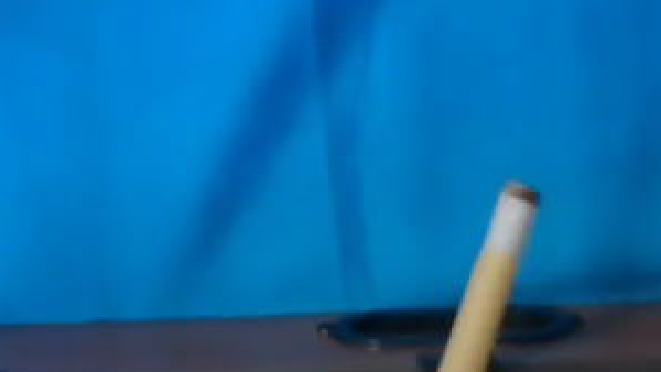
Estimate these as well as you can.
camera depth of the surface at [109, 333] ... 343 mm.
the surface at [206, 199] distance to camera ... 356 mm.
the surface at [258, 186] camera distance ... 355 mm.
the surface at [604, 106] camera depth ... 349 mm.
